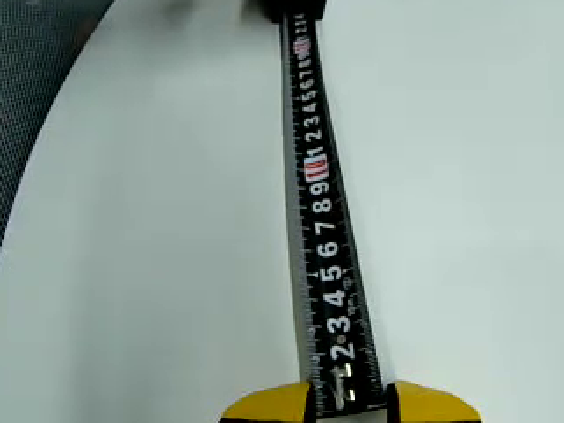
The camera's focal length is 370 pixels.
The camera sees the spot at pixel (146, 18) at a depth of 269 mm.
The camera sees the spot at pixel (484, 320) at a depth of 128 mm.
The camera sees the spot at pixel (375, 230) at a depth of 154 mm.
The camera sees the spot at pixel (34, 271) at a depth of 167 mm.
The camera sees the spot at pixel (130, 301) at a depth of 153 mm.
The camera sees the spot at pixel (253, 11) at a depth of 249 mm.
